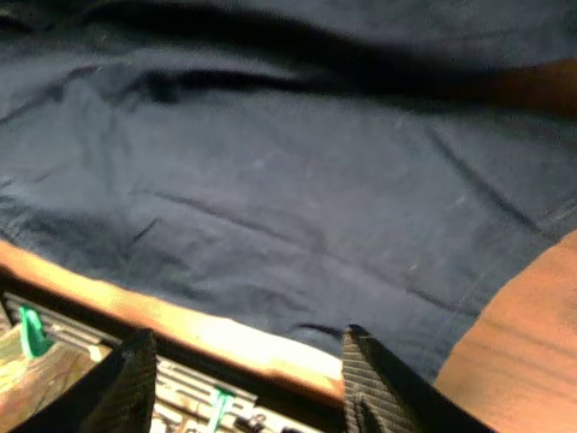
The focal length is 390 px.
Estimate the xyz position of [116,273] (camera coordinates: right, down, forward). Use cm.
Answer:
(-15.3, 5.1, 33.1)

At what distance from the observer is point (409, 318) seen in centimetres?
27.2

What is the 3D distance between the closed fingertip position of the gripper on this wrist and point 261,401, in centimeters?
28.7

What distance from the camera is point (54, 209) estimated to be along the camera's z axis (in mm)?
316

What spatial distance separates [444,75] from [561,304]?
0.150 meters

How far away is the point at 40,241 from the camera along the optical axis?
0.341 metres

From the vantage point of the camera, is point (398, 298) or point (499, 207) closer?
point (499, 207)

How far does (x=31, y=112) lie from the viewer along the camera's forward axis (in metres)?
0.262

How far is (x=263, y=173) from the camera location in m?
0.237

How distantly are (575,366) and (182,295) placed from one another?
0.272 metres

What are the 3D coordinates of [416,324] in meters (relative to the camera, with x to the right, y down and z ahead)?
(0.085, 0.073, 0.273)

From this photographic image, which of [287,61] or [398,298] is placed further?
[398,298]

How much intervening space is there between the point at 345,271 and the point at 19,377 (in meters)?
0.402

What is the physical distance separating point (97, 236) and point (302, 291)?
0.180 m

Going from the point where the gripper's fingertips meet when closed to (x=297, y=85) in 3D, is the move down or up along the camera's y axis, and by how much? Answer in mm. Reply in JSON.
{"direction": "up", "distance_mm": 102}

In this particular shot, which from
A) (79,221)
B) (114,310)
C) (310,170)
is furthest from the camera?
(114,310)

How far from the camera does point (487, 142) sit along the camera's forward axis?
194 millimetres

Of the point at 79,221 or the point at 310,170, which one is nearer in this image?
the point at 310,170

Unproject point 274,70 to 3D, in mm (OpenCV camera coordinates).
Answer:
(-7, -75, 199)

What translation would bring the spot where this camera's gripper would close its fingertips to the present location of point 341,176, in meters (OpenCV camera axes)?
(0.040, -0.057, 0.130)

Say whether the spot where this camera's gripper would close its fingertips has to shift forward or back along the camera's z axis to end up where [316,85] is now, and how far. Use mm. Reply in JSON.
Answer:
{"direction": "forward", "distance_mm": 106}

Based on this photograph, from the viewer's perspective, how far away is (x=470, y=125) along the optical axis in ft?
0.628

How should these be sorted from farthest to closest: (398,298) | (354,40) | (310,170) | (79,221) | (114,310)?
1. (114,310)
2. (79,221)
3. (398,298)
4. (310,170)
5. (354,40)

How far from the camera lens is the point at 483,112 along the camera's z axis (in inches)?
7.37

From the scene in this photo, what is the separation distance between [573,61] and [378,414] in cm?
16.8

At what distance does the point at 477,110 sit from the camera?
188mm

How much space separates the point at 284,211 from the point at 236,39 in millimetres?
105
